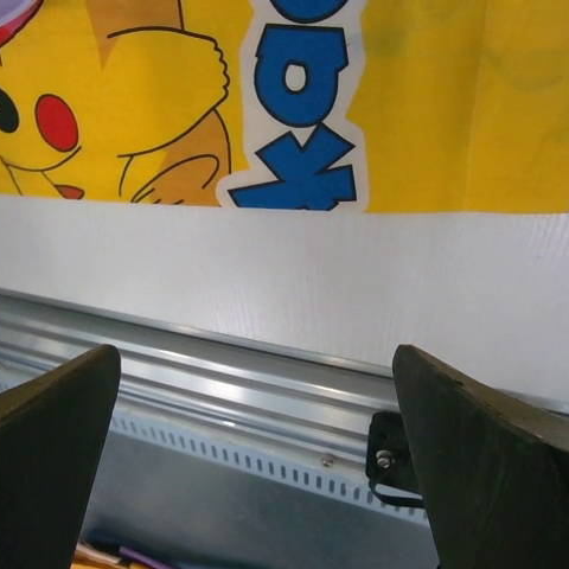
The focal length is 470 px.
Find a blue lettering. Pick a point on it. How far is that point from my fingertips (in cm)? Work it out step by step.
Where the fingertips would meet: at (254, 351), depth: about 14.9 cm
Blue lettering: at (307, 184), depth: about 24.8 cm
Forward = object depth - fingertip depth = 24.8 - 14.9 = 9.9 cm
Right of the fingertips: about 2.6 cm
Down from the fingertips: about -7.6 cm
Distance = sqrt(forward^2 + right^2 + down^2) = sqrt(9.9^2 + 2.6^2 + (-7.6)^2) = 12.7 cm
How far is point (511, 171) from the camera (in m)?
0.208
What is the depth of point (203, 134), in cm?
25.4
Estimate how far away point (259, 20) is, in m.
0.211
